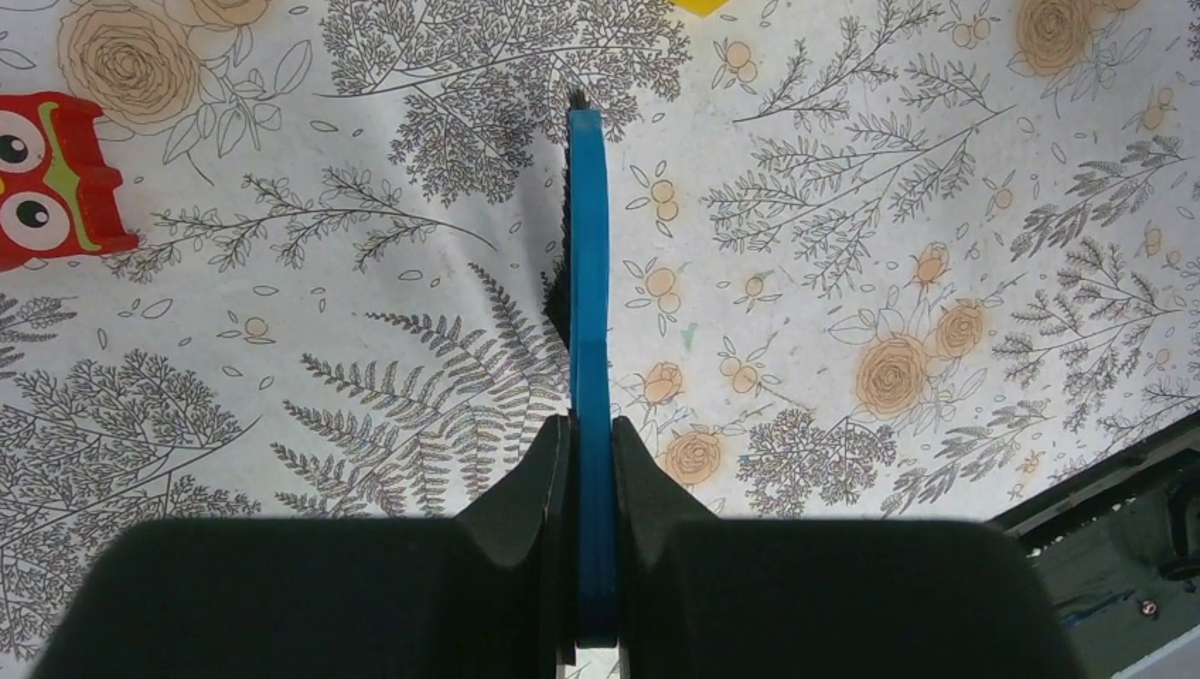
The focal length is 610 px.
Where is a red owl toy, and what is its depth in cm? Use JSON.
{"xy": [60, 219], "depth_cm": 18.6}
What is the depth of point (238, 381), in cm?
22.5
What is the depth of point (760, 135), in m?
0.25
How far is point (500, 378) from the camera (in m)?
0.25
